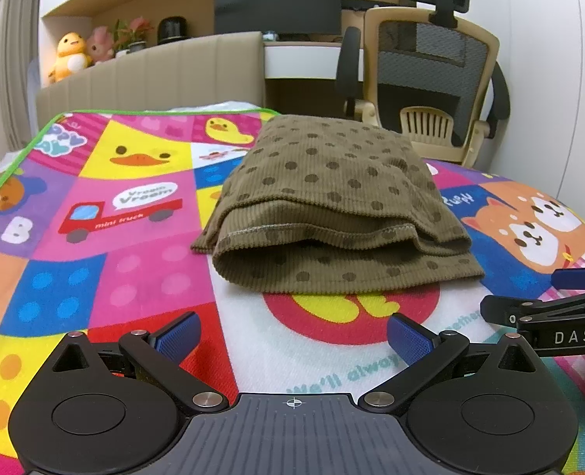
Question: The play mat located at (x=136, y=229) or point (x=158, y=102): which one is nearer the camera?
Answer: the play mat located at (x=136, y=229)

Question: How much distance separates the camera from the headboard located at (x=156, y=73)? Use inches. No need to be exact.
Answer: 42 inches

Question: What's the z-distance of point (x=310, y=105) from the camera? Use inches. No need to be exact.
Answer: 56 inches

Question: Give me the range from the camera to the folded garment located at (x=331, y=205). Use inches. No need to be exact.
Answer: 7 inches

